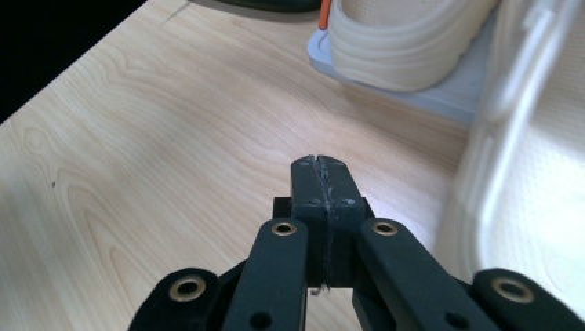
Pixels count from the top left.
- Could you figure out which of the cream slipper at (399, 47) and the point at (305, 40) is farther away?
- The point at (305, 40) is farther.
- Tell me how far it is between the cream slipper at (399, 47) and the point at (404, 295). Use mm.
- Around 147 mm, point to point.
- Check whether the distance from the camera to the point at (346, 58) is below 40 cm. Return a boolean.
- True
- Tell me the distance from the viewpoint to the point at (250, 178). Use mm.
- The point at (250, 178) sits about 214 mm away.
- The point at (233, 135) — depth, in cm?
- Depth: 23.7 cm.
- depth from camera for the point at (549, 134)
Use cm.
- Its depth is about 16.9 cm.
